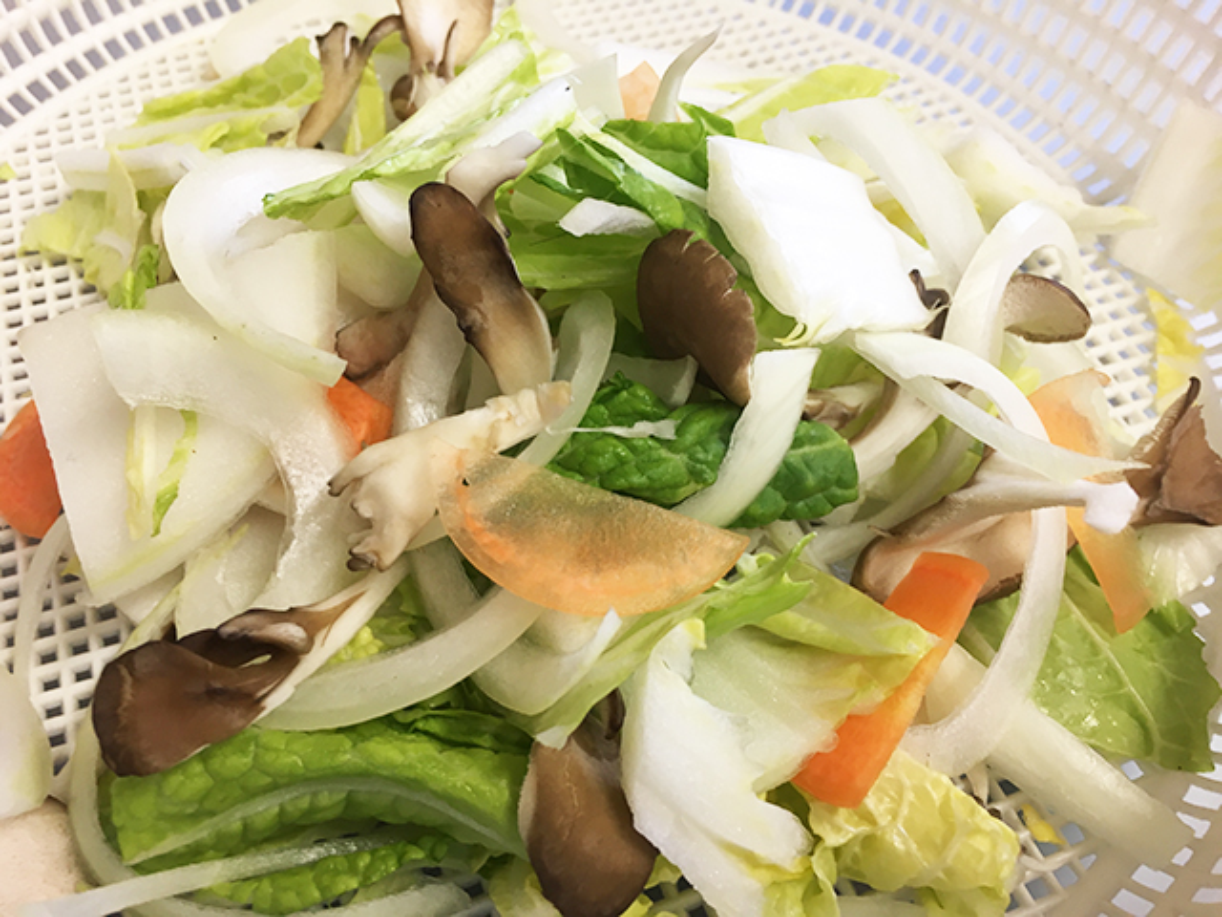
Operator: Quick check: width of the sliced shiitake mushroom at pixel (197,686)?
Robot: 1.6 centimeters.
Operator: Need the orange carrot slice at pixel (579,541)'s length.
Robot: 4.4 centimeters.
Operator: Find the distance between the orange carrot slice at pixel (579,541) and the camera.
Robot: 18.5 centimeters.
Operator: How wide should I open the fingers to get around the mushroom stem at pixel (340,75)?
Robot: 0.9 centimeters.
